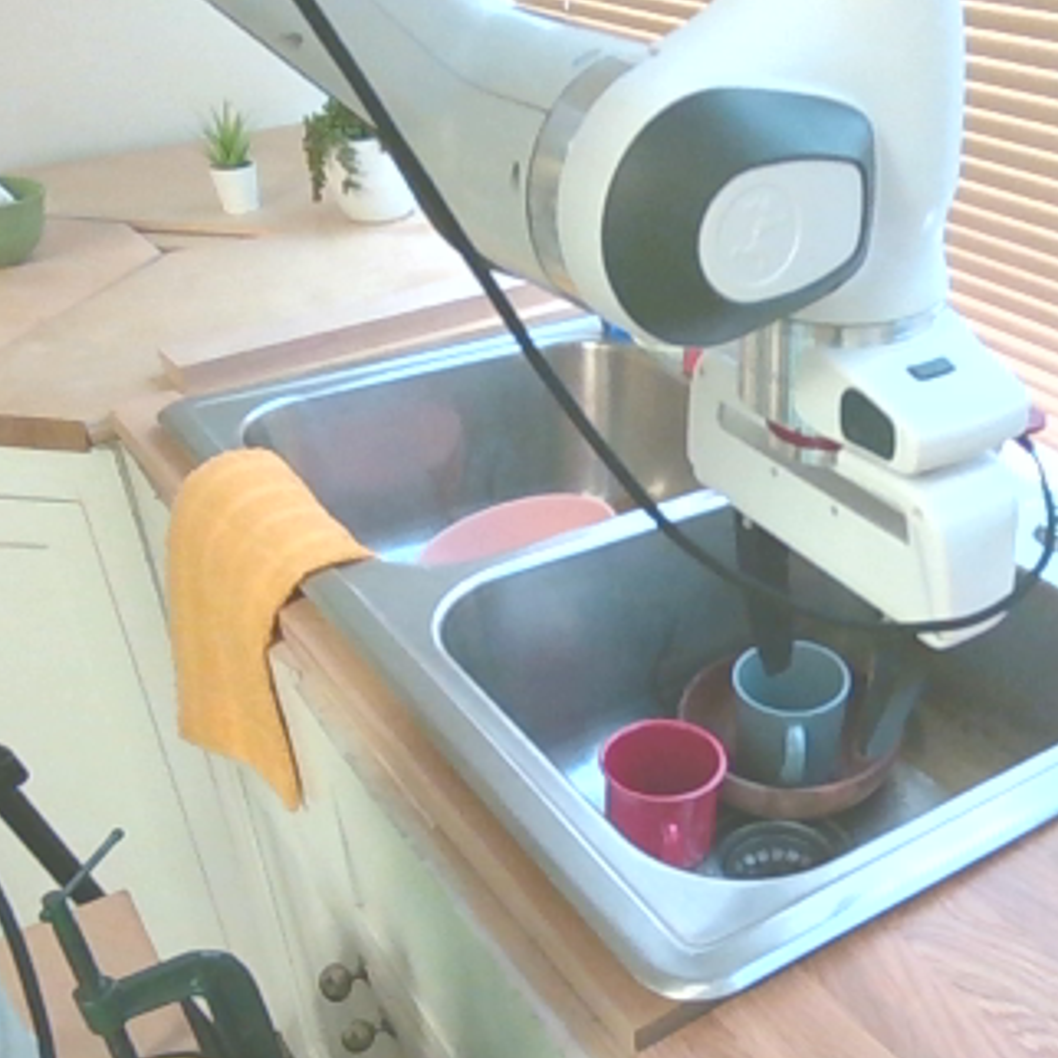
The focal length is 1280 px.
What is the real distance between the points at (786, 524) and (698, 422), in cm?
7.9
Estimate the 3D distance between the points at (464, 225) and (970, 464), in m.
0.22
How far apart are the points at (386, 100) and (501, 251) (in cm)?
6.3
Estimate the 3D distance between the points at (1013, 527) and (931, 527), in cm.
4.0
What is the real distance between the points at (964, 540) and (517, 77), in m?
0.24
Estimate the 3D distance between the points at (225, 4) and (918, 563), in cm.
31.3
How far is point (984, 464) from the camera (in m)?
0.51
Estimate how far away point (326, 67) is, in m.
0.43
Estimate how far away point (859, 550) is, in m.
0.56
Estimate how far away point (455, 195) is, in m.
0.48
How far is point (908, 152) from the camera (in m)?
0.46
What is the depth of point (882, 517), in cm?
54.1
